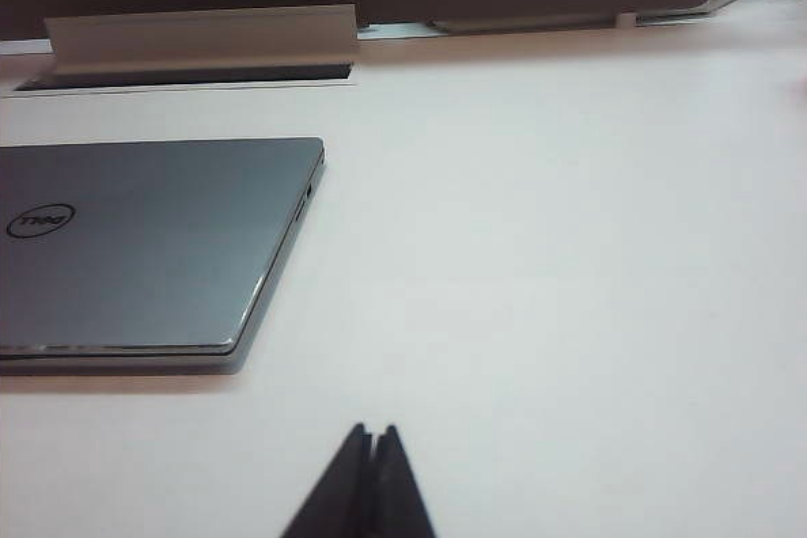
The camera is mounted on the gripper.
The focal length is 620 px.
[request] What lateral correction lines the TCP up with the round logo at 44,219? A rough figure will do.
[reply] Left 25 centimetres
[request] How far is the slim silver-grey laptop at 141,252 in front of your fingers, counting only the gripper's forward direction? A rough figure will do.
[reply] Approximately 23 centimetres
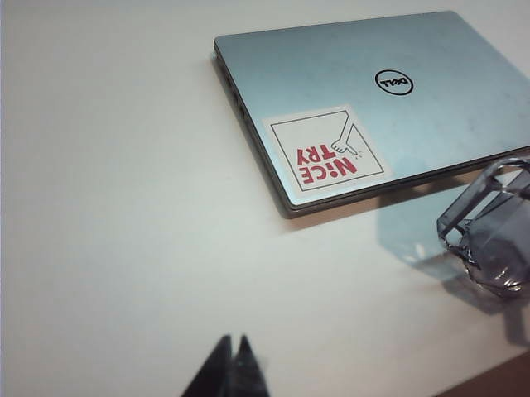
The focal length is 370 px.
[request] What lateral correction lines the TCP up with the slim silver-grey laptop at 359,109? A rough figure will do.
[reply] Right 9 centimetres
[request] How far is the round logo at 392,82 in front of your fingers, counting only the gripper's forward direction? A rough figure will do.
[reply] Approximately 34 centimetres
